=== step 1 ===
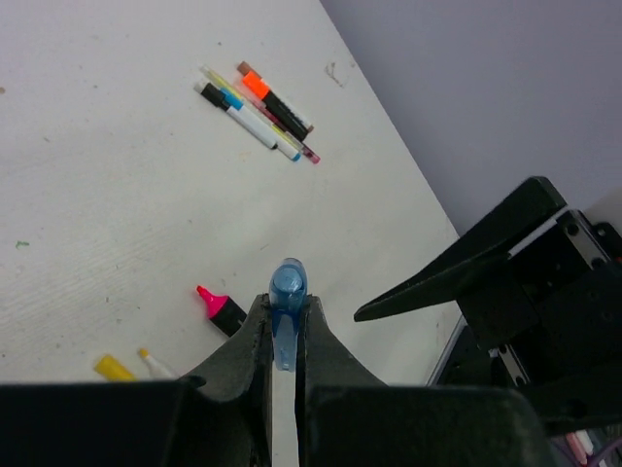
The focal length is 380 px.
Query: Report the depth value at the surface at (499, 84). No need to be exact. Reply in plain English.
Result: Estimated at 62 centimetres.
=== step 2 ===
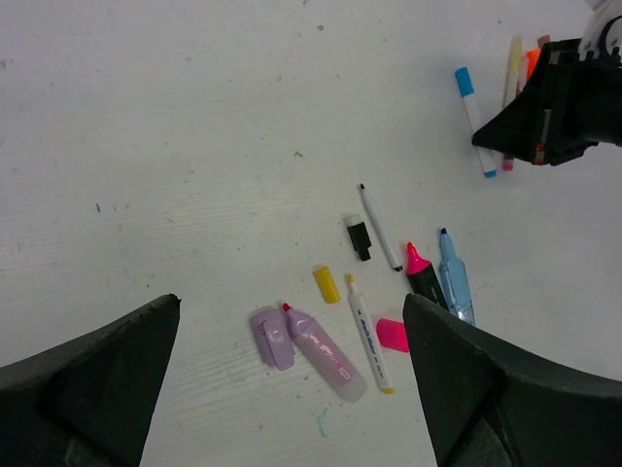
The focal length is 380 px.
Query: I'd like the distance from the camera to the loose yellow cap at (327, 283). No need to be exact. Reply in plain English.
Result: Depth: 32 centimetres.
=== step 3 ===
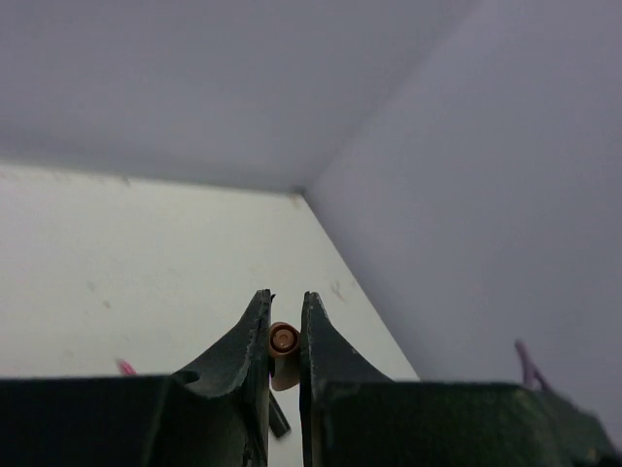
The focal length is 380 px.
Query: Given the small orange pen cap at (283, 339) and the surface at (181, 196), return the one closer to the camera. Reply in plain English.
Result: That would be the small orange pen cap at (283, 339).
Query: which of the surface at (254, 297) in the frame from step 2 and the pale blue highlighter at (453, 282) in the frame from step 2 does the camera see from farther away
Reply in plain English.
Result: The pale blue highlighter at (453, 282) in the frame from step 2 is further.
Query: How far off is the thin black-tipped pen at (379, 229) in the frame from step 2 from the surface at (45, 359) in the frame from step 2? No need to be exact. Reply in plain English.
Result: Around 29 centimetres, point to point.
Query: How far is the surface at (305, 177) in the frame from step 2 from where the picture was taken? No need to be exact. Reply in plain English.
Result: Close to 33 centimetres.
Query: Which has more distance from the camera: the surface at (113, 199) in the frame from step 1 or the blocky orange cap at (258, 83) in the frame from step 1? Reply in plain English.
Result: Farther: the blocky orange cap at (258, 83) in the frame from step 1
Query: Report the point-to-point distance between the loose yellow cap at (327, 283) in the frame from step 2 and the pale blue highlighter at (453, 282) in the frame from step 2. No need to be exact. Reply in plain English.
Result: 13 centimetres
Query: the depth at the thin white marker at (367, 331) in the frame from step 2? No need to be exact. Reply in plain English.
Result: It's 33 centimetres away.
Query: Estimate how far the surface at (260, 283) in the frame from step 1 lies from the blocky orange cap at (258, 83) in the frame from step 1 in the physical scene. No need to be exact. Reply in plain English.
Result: approx 25 centimetres
